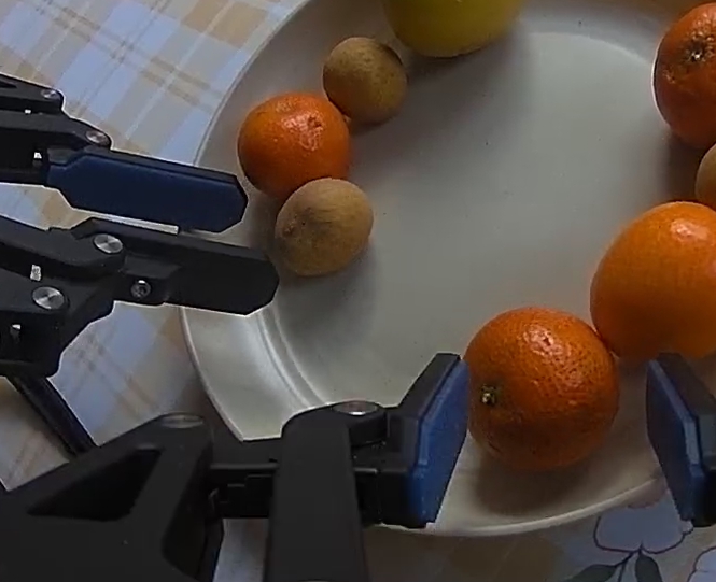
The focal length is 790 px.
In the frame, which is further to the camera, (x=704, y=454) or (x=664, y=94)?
(x=664, y=94)

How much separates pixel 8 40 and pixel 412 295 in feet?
1.066

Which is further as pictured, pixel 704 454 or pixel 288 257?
pixel 288 257

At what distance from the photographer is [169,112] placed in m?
0.318

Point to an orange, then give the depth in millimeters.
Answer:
(543, 387), 143 millimeters

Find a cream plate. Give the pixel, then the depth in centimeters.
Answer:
[514, 218], 22.2 centimeters

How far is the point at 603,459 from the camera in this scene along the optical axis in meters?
0.171

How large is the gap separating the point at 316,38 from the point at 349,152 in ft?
0.157

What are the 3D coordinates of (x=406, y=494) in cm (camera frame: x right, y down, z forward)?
(0.5, 2.5, 9.6)

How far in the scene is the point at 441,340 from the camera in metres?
0.218

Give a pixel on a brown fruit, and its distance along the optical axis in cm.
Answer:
(322, 226), 22.5 cm

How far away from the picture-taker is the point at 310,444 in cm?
9.4

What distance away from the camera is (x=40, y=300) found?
0.523 feet

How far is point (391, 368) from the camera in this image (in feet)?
0.729

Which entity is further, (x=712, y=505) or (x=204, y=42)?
(x=204, y=42)

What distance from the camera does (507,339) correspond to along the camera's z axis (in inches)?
5.83

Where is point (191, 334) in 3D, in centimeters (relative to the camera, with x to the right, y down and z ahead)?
(-4.8, 1.3, 22.8)

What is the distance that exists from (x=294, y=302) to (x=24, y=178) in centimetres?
9.0

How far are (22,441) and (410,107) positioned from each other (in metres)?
0.193

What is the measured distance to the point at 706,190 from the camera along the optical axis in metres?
0.176
